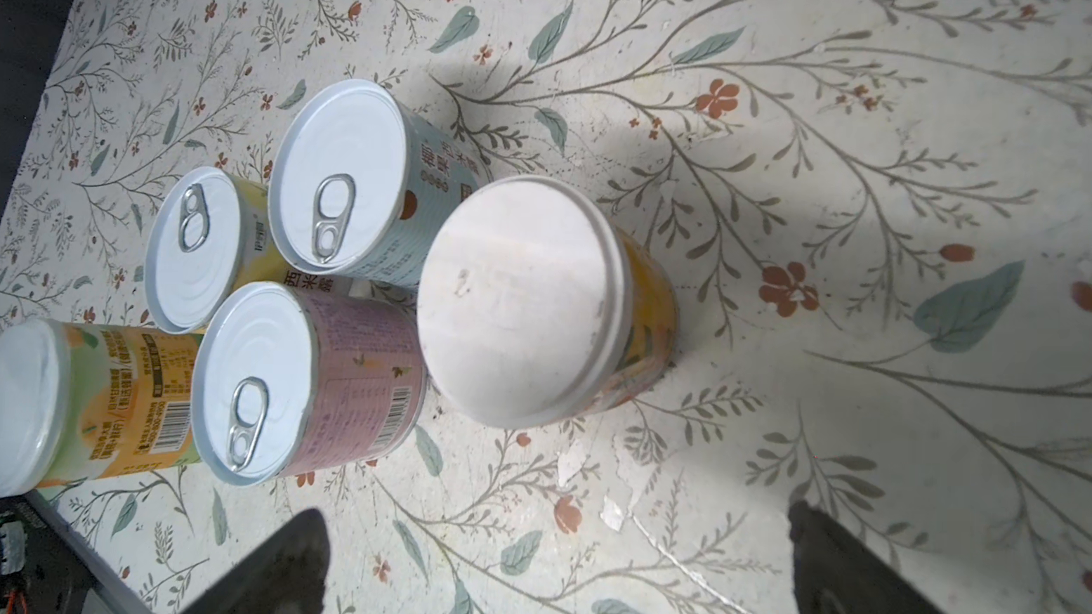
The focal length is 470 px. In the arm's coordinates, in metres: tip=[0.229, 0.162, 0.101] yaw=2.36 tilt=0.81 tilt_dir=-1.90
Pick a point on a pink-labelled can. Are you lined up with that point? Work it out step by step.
Pink-labelled can: pixel (309, 364)
Where the gripper would land if lowered straight down: (661, 470)
Offset right in the image ~ -0.114 m
Offset up in the image ~ 0.037 m
Image right, in the arm's axes = (cos(yaw), sin(yaw)) = (cos(2.36), sin(2.36)) = (-0.710, 0.704)
Image up, in the arm's axes = (-sin(yaw), cos(yaw)) = (-0.704, -0.710)
Move = offset right * image right + offset up * image up = -0.114 * (-0.710, 0.704) + 0.037 * (-0.704, -0.710) = (0.055, -0.107) m
Goal = tip + move = (0.229, 0.162) + (0.055, -0.107) = (0.284, 0.055) m
Length of the move = sqrt(0.055**2 + (-0.107)**2) = 0.120 m
Lined up (within 0.02 m)? 0.120 >= 0.02, so no
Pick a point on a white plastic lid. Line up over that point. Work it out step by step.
White plastic lid: pixel (524, 285)
Where the gripper would land if lowered straight down: (661, 470)
Offset right in the image ~ -0.016 m
Offset up in the image ~ 0.053 m
Image right, in the arm's axes = (cos(yaw), sin(yaw)) = (cos(2.36), sin(2.36)) = (-0.710, 0.704)
Image up, in the arm's axes = (-sin(yaw), cos(yaw)) = (-0.704, -0.710)
Move = offset right * image right + offset up * image up = -0.016 * (-0.710, 0.704) + 0.053 * (-0.704, -0.710) = (-0.026, -0.049) m
Goal = tip + move = (0.229, 0.162) + (-0.026, -0.049) = (0.203, 0.113) m
Length of the move = sqrt((-0.026)**2 + (-0.049)**2) = 0.055 m
Already lined up (within 0.02 m)? 0.055 >= 0.02, so no
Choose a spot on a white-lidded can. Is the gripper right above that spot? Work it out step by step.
White-lidded can: pixel (374, 177)
Where the gripper would land if lowered straight down: (661, 470)
Offset right in the image ~ -0.090 m
Offset up in the image ~ 0.102 m
Image right, in the arm's axes = (cos(yaw), sin(yaw)) = (cos(2.36), sin(2.36)) = (-0.710, 0.704)
Image up, in the arm's axes = (-sin(yaw), cos(yaw)) = (-0.704, -0.710)
Move = offset right * image right + offset up * image up = -0.090 * (-0.710, 0.704) + 0.102 * (-0.704, -0.710) = (-0.008, -0.136) m
Goal = tip + move = (0.229, 0.162) + (-0.008, -0.136) = (0.221, 0.026) m
Length of the move = sqrt((-0.008)**2 + (-0.136)**2) = 0.136 m
Lined up (within 0.02 m)? 0.136 >= 0.02, so no
